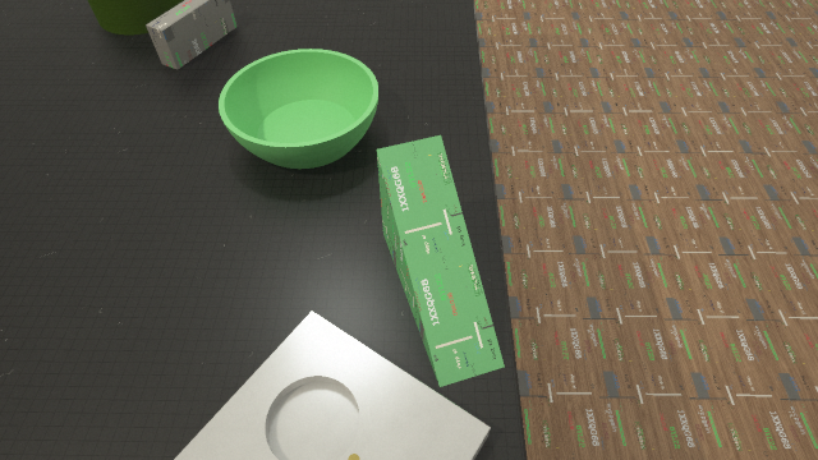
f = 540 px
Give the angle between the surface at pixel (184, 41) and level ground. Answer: 90 degrees
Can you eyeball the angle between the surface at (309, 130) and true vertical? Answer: 90 degrees
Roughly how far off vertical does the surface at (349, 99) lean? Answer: 34 degrees
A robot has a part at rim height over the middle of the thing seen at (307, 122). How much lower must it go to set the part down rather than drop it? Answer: 4.1 cm
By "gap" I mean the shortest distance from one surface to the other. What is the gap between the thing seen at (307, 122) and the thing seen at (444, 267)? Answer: 7.3 cm
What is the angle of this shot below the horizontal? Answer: 51 degrees
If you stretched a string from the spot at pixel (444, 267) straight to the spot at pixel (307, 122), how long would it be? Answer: 23.0 cm
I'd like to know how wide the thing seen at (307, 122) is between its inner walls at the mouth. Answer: 12.7 cm
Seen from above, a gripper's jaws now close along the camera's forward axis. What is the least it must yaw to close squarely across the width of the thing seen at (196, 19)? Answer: 61 degrees
